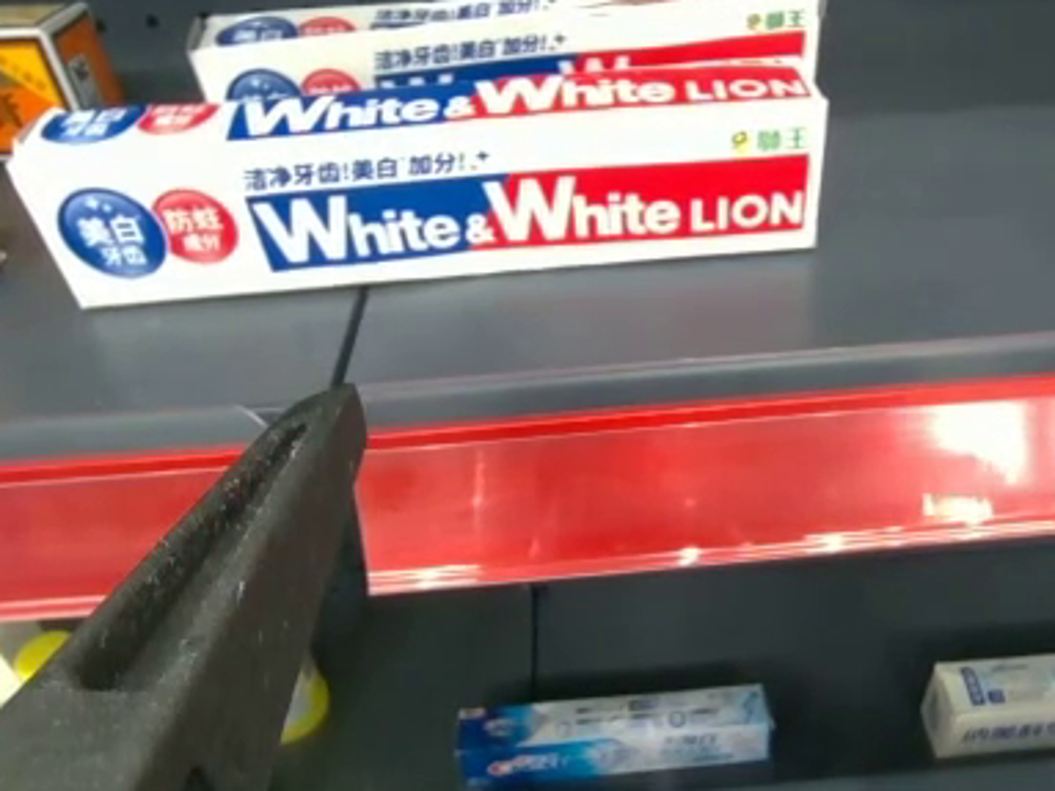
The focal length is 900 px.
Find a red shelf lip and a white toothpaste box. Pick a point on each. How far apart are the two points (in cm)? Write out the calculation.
Red shelf lip: pixel (717, 483), depth: about 22.1 cm
White toothpaste box: pixel (731, 15), depth: about 30.8 cm
Offset in the image plane: about 16.0 cm
Depth offset = 30.8 - 22.1 = 8.7 cm
Total distance = sqrt(offset in the image plane^2 + depth offset^2) = sqrt(16.0^2 + 8.7^2) = 18.2 cm
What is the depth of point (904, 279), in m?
0.247
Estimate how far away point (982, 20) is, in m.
0.413
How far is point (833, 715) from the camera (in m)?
0.635
